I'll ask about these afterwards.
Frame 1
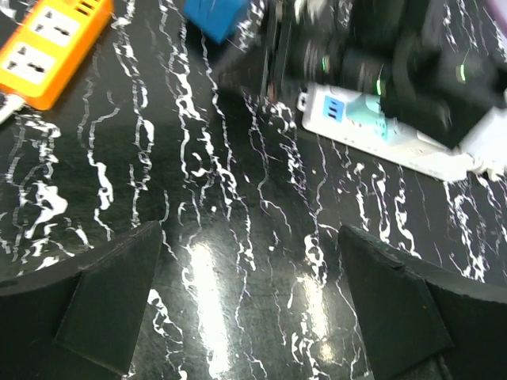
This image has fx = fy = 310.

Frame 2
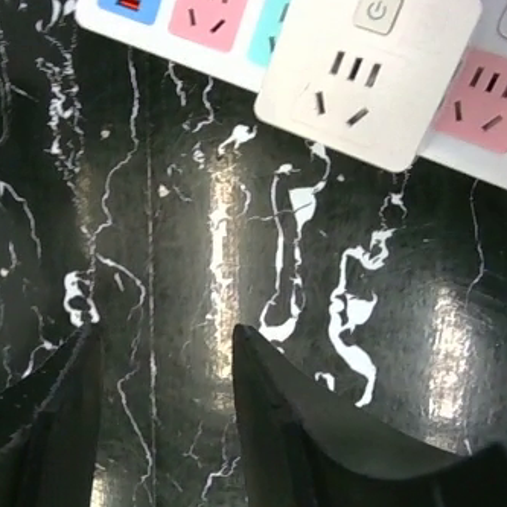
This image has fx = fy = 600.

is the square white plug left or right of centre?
right
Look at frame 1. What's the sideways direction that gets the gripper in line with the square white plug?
left
